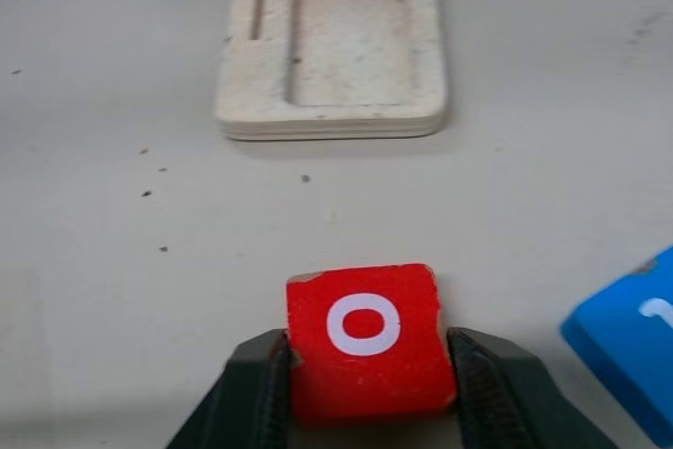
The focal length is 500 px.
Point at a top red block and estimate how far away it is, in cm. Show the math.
Pixel: (368, 339)
Endpoints: (362, 268), (377, 418)
Apparent span = sqrt((377 - 362)**2 + (418 - 268)**2) = 151 px
Physical span ~ 3.0 cm
Depth = focal length * physical span / apparent span = 500 * 3.0 / 151 = 9.9 cm
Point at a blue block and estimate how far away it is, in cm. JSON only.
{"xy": [651, 333], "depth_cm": 10.2}
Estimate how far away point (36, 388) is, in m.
0.117
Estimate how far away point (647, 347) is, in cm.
10.1
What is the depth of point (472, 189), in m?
0.130
